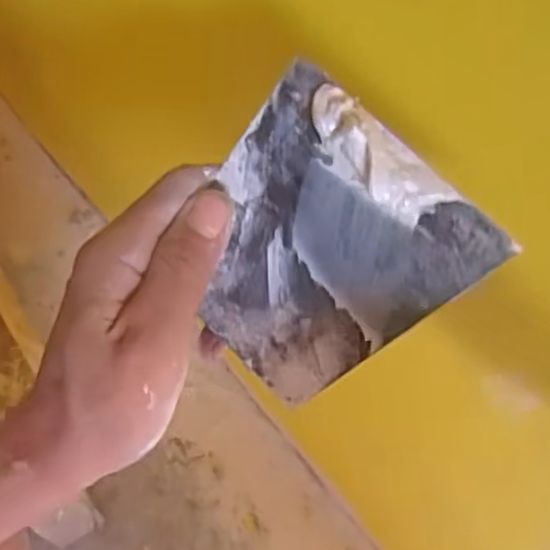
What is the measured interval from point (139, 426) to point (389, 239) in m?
0.110

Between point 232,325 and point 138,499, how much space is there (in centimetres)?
48.1

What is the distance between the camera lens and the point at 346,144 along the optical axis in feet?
0.779

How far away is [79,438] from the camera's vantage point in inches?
9.51

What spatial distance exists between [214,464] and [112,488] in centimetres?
10.7

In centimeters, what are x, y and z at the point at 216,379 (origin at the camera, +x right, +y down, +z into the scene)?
(-6.3, 10.7, 72.8)

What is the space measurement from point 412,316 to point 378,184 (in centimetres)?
4.8

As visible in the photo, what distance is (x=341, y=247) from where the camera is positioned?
0.251 m

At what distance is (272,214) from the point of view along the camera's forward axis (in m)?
0.253

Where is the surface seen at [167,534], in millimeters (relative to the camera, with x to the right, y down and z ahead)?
(-100, 233, 643)

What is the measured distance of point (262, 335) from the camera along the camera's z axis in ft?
0.856

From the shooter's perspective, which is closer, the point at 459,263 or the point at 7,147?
the point at 459,263

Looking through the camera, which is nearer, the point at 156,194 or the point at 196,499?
the point at 156,194

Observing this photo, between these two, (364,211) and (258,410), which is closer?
(364,211)

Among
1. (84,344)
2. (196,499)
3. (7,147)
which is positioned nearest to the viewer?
(84,344)

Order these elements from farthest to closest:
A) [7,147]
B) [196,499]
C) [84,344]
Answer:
1. [7,147]
2. [196,499]
3. [84,344]

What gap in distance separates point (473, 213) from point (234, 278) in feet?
0.288

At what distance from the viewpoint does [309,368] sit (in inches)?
10.18

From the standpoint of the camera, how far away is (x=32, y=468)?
0.801ft

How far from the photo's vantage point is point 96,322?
0.774ft

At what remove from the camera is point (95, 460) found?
0.245m

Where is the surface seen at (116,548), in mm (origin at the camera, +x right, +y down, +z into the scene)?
(-146, 246, 637)
